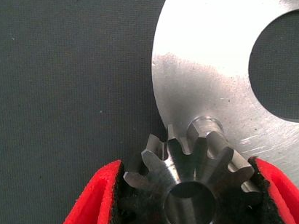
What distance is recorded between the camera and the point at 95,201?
0.263ft

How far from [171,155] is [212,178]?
0.53 inches

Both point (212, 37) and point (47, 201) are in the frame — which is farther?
point (47, 201)

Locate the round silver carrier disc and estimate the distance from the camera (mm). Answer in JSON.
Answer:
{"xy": [217, 62], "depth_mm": 123}

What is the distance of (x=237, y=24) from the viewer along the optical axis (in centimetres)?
11.9

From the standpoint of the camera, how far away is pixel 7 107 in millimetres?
142

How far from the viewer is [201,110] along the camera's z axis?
0.418ft

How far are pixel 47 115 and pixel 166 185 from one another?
0.084m

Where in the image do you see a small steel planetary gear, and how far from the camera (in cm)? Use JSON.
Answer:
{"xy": [189, 204], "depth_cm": 8.6}

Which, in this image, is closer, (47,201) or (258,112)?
(258,112)

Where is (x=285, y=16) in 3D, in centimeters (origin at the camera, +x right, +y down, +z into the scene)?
(6.1, -4.3, 12.2)

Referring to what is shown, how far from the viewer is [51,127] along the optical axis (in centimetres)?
14.2

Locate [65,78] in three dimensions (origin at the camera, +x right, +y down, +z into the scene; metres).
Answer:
(-0.040, -0.016, 0.137)

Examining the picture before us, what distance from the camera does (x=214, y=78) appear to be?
12.4 centimetres

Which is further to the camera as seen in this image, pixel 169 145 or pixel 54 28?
pixel 54 28

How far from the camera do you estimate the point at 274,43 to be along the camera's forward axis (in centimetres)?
12.5

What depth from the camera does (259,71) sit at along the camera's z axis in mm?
128

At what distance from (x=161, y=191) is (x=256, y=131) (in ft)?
0.218
